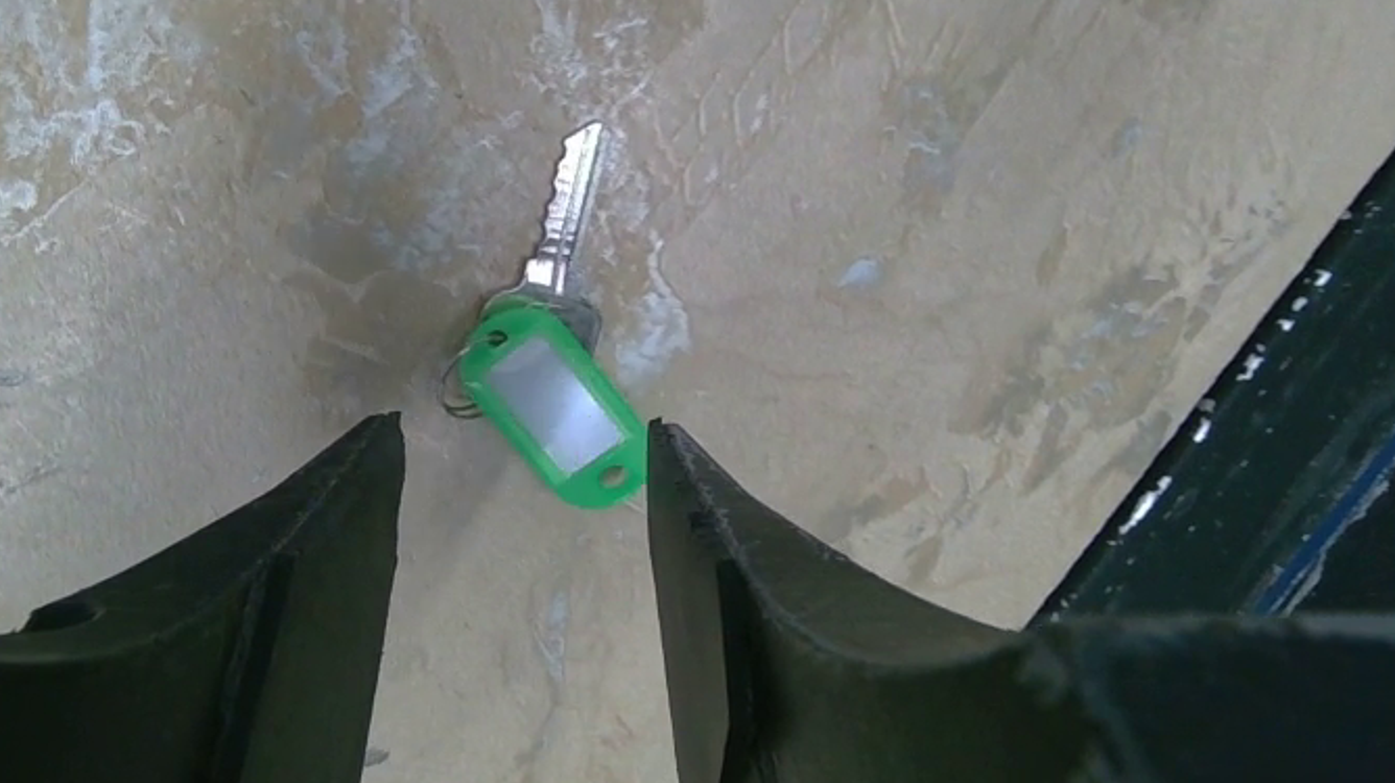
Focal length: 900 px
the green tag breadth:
22mm
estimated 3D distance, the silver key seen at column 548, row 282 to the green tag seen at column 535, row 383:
19mm
